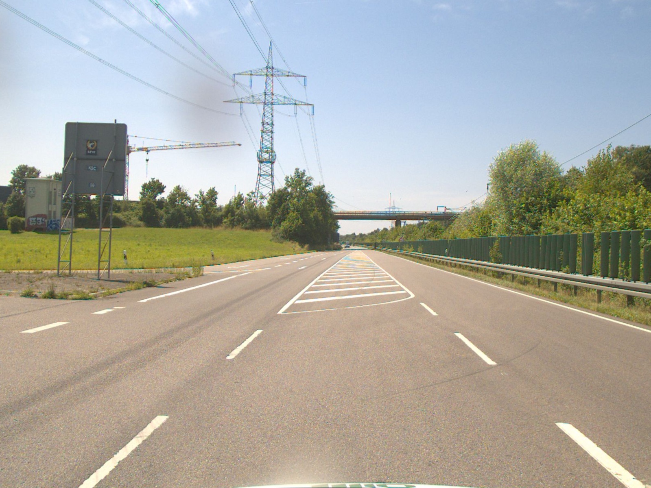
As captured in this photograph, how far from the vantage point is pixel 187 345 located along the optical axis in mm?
9955

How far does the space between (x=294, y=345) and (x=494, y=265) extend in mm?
22320

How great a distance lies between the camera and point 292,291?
20.9m

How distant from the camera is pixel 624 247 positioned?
16853 millimetres

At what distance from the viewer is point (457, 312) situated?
49.8 feet

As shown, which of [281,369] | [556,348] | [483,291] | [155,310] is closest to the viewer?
[281,369]

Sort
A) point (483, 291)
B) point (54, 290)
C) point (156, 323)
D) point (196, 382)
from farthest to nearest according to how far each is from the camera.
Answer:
point (483, 291), point (54, 290), point (156, 323), point (196, 382)

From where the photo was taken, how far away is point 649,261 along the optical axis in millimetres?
15516

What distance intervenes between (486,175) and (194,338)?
31.7 metres

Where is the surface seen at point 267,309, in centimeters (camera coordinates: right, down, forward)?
(-136, 146, 1545)

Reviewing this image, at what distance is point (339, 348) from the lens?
9947 millimetres

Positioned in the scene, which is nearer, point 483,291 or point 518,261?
point 483,291

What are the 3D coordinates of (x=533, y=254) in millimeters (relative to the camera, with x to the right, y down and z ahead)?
(8088, 378, 25547)

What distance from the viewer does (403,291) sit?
69.6 feet

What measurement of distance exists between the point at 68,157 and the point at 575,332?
757 inches

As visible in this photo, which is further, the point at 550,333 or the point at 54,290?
the point at 54,290

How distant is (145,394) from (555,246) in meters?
19.0

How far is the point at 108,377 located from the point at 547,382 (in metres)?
5.03

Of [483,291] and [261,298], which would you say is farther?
[483,291]

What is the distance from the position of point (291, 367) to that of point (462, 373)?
2137mm

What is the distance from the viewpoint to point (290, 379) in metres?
7.55

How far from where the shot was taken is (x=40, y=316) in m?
13.4

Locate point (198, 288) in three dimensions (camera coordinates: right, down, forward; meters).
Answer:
(-4.33, 1.44, 22.41)
